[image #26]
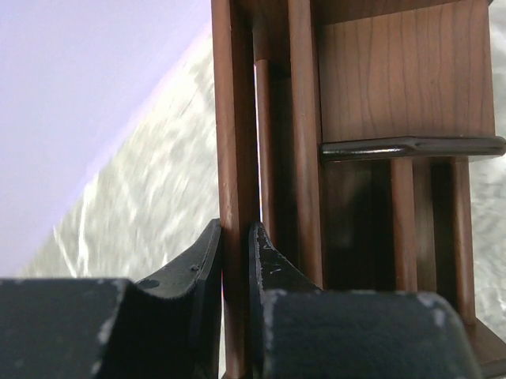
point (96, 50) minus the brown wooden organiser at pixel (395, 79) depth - 7.6 cm
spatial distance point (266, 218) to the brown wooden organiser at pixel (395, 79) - 10.0 cm
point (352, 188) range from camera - 18.4 cm
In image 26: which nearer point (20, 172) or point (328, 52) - point (328, 52)
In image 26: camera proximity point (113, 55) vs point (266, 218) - point (266, 218)
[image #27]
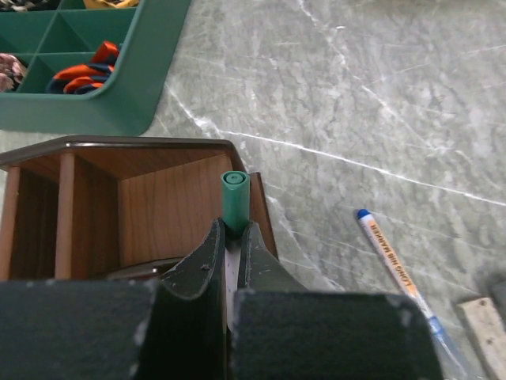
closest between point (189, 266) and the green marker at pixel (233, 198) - point (189, 266)
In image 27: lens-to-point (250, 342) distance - 3.0 cm
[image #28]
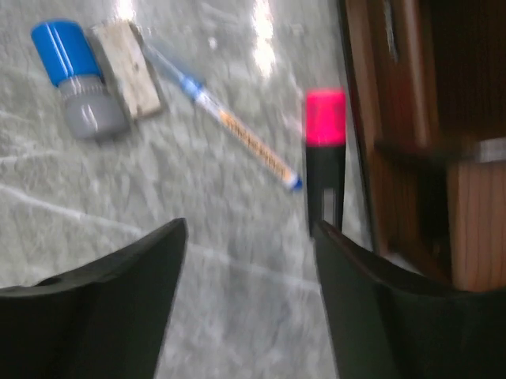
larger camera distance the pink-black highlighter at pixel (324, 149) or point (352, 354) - the pink-black highlighter at pixel (324, 149)
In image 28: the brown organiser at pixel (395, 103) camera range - 18.0 cm
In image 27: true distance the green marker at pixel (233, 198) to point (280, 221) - 15.4 cm
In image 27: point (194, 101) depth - 34.1 cm
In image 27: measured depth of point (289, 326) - 3.1 cm
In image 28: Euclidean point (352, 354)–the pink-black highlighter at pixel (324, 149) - 14.0 cm
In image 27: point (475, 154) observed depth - 26.6 cm
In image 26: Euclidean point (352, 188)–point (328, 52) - 7.9 cm
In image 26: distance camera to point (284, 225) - 18.0 cm
